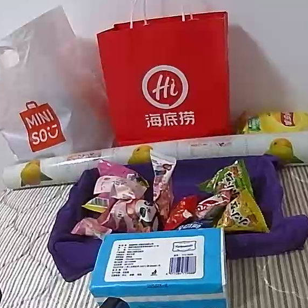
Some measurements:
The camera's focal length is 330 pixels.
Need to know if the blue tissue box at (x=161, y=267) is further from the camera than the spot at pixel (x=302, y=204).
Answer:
no
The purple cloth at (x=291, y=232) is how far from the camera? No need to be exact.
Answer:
38 centimetres
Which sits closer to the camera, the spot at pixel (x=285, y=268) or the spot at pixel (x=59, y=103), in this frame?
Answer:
the spot at pixel (x=285, y=268)
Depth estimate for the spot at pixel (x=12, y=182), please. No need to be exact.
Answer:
68 centimetres
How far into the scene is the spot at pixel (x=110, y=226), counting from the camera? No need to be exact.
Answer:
47 centimetres
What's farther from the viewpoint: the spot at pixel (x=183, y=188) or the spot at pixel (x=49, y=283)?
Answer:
the spot at pixel (x=183, y=188)
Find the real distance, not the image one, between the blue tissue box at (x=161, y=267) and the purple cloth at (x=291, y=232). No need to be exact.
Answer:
17 centimetres
